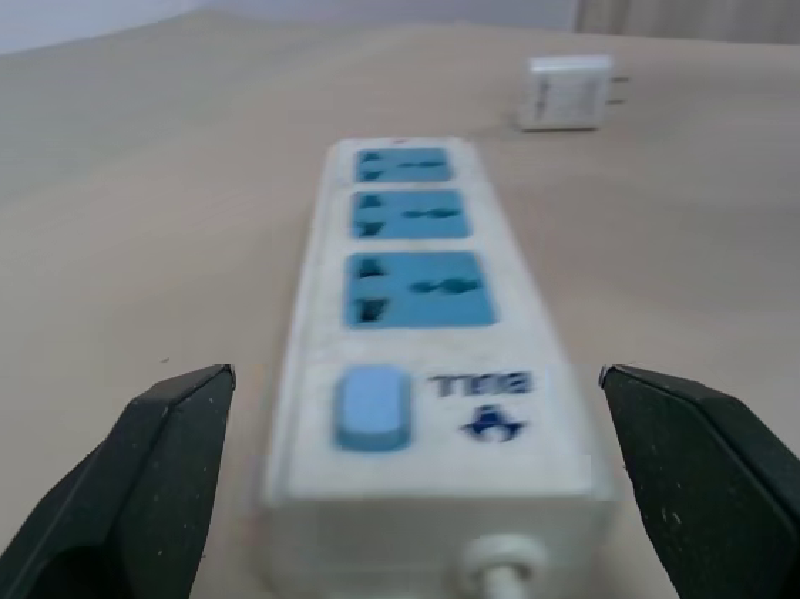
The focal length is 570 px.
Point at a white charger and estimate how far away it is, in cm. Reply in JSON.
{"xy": [562, 91], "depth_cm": 29.6}
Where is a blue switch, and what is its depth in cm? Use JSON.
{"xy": [373, 410], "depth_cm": 9.4}
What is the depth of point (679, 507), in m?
0.08
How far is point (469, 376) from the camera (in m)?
0.10
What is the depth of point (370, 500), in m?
0.09
